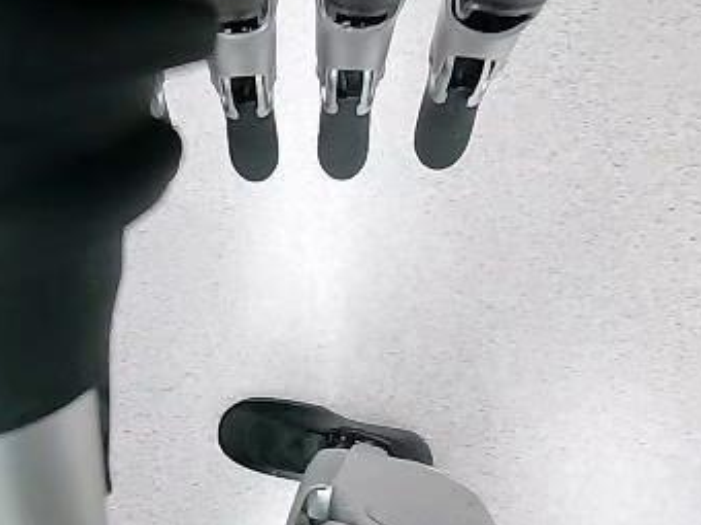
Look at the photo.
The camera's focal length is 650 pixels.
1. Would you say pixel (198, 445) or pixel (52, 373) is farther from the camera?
pixel (198, 445)
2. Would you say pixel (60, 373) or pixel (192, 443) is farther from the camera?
pixel (192, 443)
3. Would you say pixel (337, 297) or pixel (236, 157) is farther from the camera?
pixel (337, 297)
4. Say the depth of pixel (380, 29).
160 millimeters
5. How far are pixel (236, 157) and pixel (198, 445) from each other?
418 millimeters
